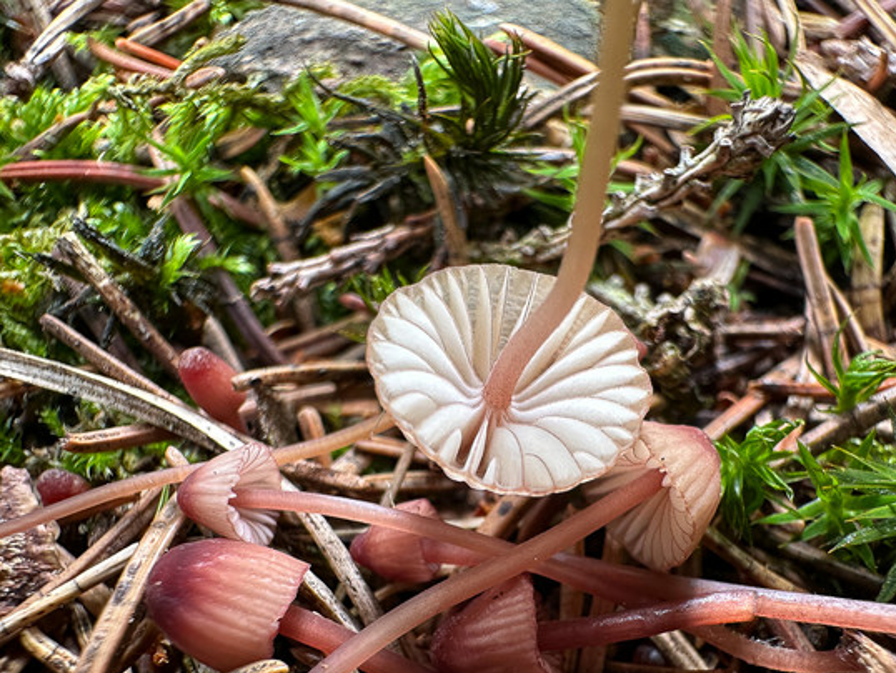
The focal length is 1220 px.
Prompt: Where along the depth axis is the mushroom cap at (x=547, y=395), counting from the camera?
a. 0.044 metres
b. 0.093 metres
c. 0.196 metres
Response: b

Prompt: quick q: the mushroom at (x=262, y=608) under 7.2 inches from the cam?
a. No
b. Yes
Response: b

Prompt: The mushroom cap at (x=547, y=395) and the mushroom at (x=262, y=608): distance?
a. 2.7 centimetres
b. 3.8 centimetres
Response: a

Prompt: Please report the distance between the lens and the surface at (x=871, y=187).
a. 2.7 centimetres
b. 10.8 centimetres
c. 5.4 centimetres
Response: b

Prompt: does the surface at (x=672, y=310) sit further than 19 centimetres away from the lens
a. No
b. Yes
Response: a

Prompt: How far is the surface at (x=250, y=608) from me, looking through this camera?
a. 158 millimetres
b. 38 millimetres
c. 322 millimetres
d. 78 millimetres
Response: d

